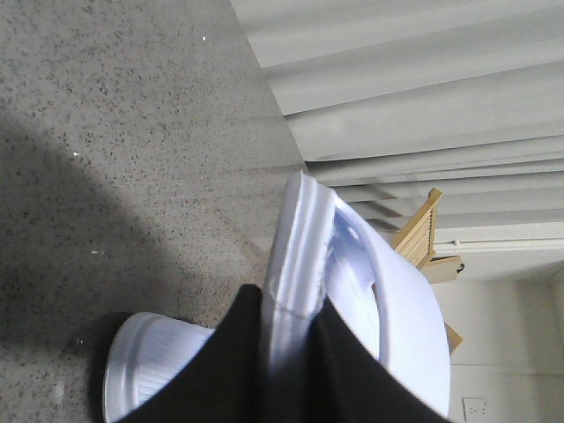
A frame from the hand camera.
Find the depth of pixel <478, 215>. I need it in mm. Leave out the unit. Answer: 1190
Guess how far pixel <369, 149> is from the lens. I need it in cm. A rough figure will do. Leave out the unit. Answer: 90
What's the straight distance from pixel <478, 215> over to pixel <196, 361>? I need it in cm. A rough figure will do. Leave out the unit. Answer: 124
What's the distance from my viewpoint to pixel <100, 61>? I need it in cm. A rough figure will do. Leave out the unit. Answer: 30
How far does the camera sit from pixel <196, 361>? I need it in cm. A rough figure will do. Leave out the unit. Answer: 8
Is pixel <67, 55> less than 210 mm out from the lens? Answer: no
